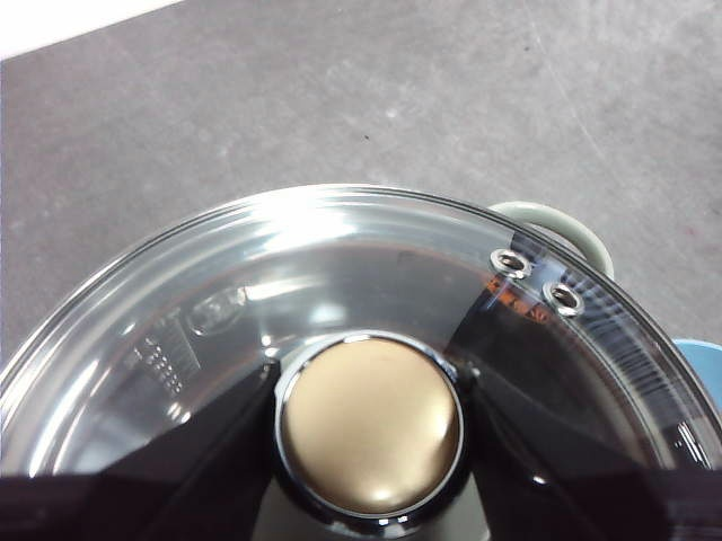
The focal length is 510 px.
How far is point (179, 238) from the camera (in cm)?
20.2
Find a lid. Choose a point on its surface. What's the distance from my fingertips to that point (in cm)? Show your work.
Where the fingertips would meet: pixel (369, 374), depth: about 13.3 cm
Lid: pixel (274, 275), depth: about 21.4 cm
Forward = object depth - fingertip depth = 21.4 - 13.3 = 8.1 cm
Right of the fingertips: about -4.0 cm
Down from the fingertips: about -2.5 cm
Total distance = sqrt(forward^2 + right^2 + down^2) = sqrt(8.1^2 + (-4.0)^2 + (-2.5)^2) = 9.4 cm
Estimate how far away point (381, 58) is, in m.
0.509
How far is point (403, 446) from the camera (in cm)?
10.0
